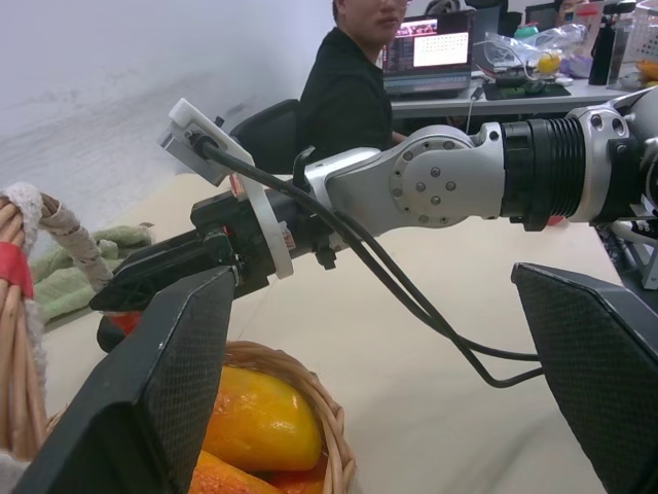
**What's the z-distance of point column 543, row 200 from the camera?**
About 229 mm.

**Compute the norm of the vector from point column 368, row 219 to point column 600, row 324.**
About 190 mm.

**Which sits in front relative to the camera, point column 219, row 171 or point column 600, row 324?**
Point column 600, row 324.

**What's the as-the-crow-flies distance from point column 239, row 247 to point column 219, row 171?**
About 49 mm.

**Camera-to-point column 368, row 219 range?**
About 256 mm.

